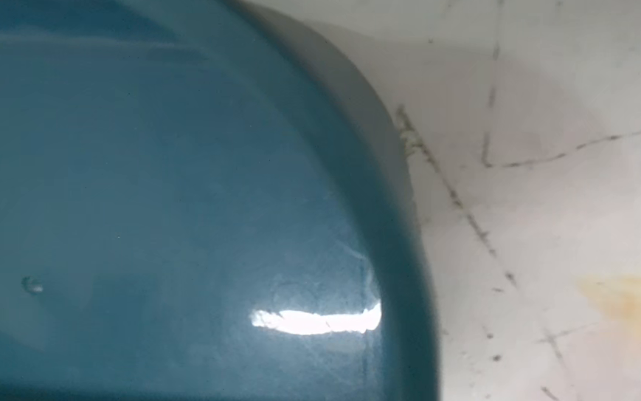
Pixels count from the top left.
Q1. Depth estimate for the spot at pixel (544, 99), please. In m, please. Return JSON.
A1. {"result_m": 0.109}

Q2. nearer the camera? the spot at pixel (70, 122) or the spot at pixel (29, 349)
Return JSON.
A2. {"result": "spot at pixel (70, 122)"}

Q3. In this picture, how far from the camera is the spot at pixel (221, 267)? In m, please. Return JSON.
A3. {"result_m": 0.140}

